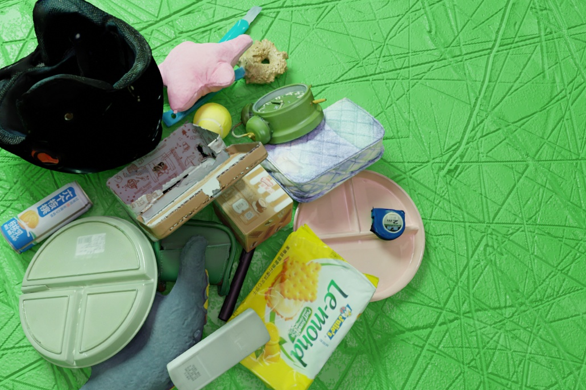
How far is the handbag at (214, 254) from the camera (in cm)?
82.6
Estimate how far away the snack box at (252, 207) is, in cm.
83.6
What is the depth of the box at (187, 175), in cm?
74.8
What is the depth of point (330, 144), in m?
0.837
